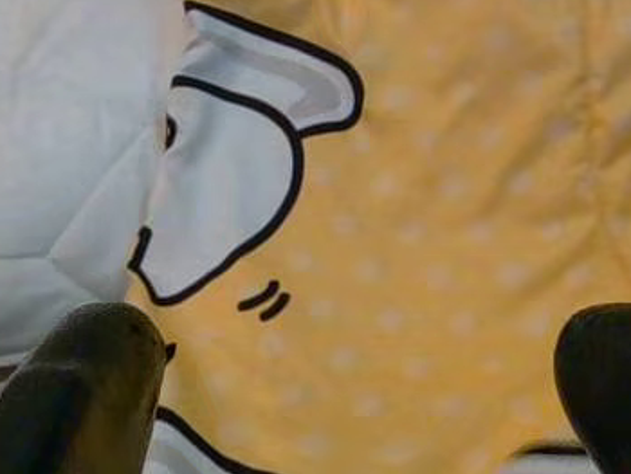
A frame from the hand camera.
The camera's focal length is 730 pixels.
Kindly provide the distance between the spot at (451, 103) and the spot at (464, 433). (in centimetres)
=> 14.7 cm
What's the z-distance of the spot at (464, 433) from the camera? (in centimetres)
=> 25.3 cm
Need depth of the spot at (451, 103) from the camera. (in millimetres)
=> 326 mm
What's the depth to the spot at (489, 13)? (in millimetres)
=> 340 mm
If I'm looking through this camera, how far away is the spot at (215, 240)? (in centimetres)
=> 31.1 cm
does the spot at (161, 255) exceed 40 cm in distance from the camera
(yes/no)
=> no
